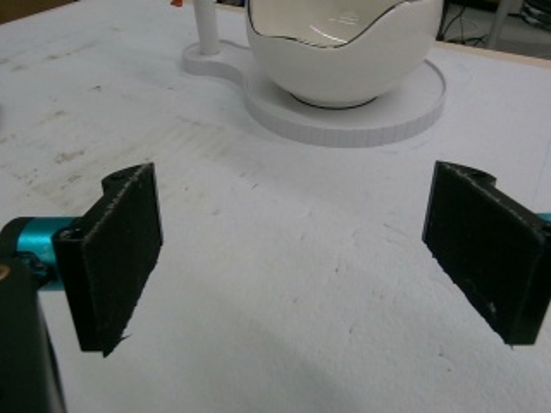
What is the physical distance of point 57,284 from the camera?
76 millimetres

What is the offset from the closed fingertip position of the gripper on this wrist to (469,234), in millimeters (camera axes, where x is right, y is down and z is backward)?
(42, 1, 20)

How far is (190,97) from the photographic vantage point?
1.096 feet

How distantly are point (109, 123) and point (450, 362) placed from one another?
291 millimetres

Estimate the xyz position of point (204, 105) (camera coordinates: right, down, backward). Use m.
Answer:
(-0.062, -0.087, -0.321)

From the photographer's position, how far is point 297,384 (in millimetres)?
150

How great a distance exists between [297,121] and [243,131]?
0.142ft

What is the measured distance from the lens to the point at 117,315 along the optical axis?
0.082 m

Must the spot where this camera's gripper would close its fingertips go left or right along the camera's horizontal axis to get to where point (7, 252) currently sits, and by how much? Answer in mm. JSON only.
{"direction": "left", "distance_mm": 61}

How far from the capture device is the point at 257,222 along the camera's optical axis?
0.217 m

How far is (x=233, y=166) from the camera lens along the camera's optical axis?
25.7 cm

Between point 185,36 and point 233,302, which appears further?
point 185,36

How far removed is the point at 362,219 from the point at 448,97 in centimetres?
17.2

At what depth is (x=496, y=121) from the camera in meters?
0.290

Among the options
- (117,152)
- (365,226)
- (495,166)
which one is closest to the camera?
(365,226)

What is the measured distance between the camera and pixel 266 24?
0.282m

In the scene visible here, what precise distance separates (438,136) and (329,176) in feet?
0.310

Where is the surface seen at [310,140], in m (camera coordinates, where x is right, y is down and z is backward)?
(0.025, -0.048, -0.271)

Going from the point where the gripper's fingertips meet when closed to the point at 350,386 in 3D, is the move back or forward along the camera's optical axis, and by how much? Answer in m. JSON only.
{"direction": "forward", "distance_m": 0.037}

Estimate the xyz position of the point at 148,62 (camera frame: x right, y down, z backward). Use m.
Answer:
(-0.136, -0.154, -0.395)

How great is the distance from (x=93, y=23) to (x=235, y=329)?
0.515 meters

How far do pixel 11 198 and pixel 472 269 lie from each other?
26.8cm

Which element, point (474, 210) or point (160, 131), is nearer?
point (474, 210)

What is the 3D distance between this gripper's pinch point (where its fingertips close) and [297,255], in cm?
8.8

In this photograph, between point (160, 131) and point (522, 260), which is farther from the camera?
point (160, 131)

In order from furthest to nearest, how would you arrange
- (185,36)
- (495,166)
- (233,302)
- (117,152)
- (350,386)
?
(185,36) > (117,152) > (495,166) > (233,302) > (350,386)

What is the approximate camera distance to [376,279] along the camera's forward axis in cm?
18.6
